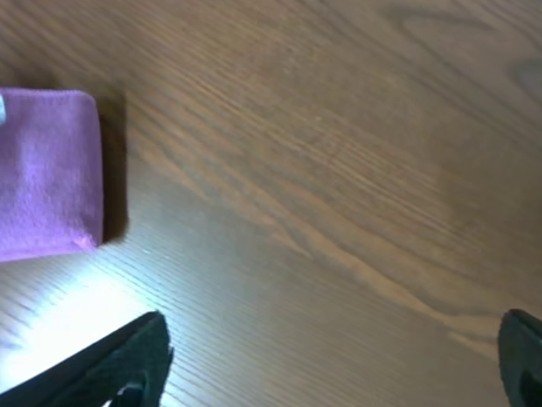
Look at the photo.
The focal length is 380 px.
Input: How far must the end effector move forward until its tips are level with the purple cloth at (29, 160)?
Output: 0.206 metres.
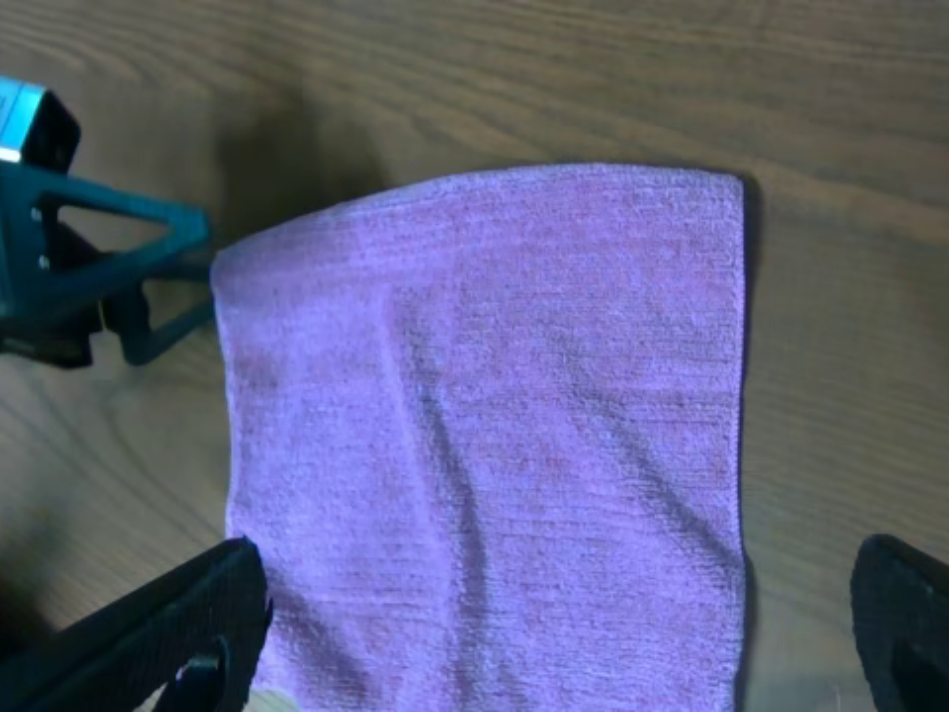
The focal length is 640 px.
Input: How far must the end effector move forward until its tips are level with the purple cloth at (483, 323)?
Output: 0.244 metres.
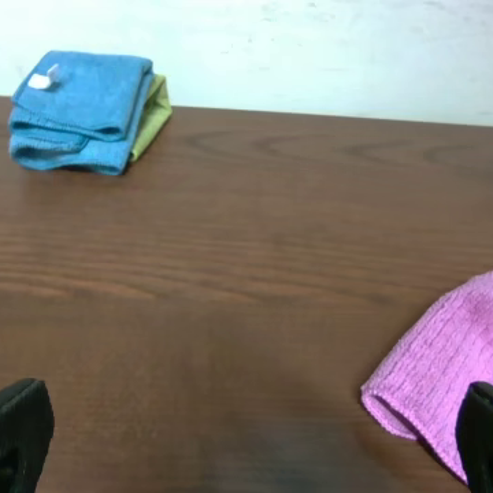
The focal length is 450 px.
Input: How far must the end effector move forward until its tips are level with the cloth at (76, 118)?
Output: 0.374 metres.
